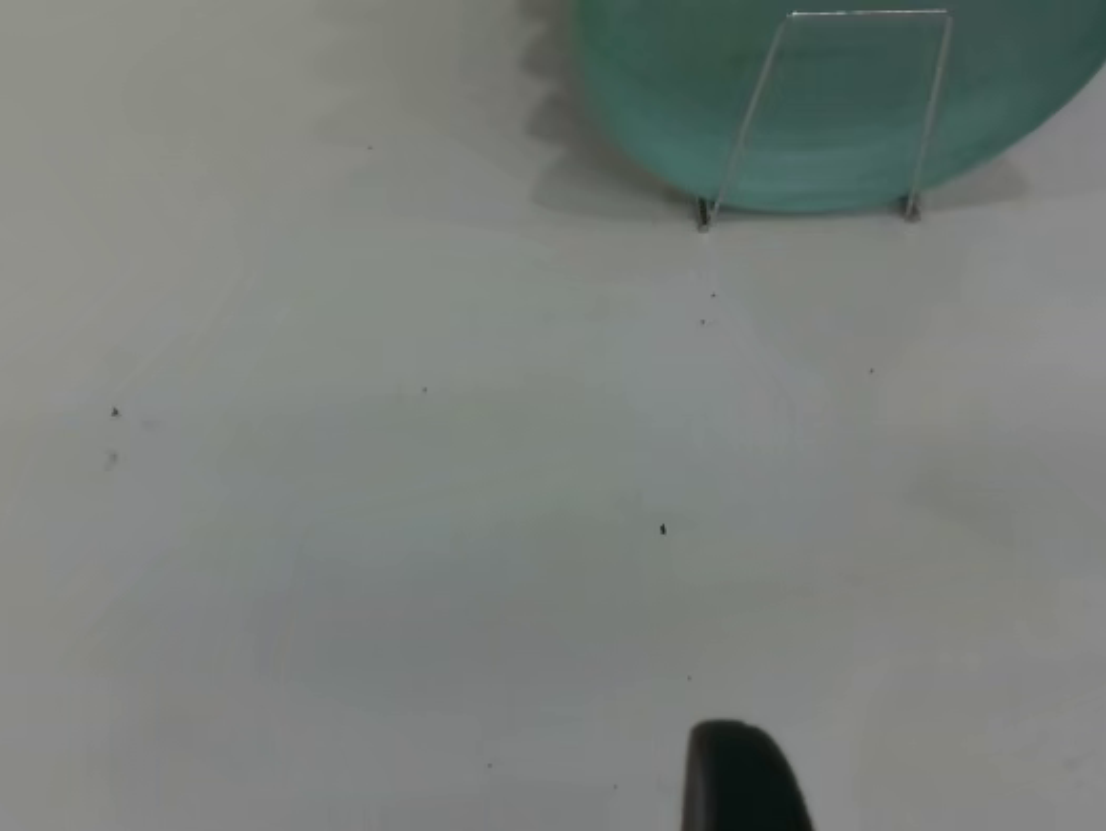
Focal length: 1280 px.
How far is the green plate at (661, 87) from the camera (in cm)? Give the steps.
Real size ~ 17.2 cm
Edges: (589, 112), (1054, 112)
Apparent size = 1054 - 589 = 465 px
Distance from the camera = focal length * real size / apparent size = 1280 * 17.2 / 465 = 47.3 cm
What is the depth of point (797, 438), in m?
0.491
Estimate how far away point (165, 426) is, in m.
0.504
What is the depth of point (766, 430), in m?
0.494
